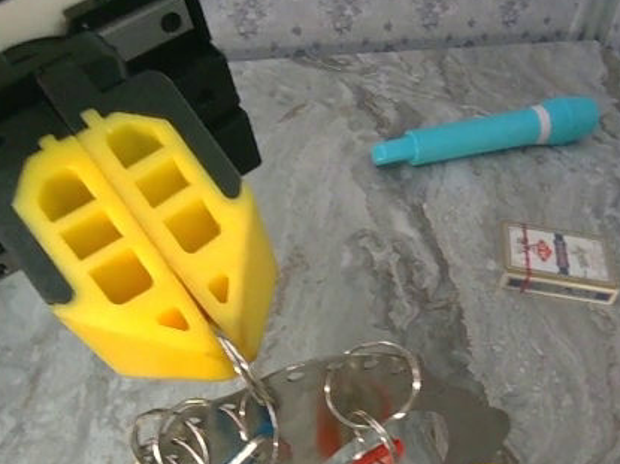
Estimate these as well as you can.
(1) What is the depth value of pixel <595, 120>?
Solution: Its depth is about 56.1 cm.
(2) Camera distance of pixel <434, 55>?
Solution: Maybe 71.1 cm.
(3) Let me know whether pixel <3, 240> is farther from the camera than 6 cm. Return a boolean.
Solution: true
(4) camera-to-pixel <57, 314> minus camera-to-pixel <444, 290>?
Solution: Something like -30.4 cm.
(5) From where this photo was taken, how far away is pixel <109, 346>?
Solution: Depth: 13.0 cm.
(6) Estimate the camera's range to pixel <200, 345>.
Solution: Its depth is about 12.5 cm.
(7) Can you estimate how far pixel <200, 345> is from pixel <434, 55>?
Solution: It comes to 65.6 cm.
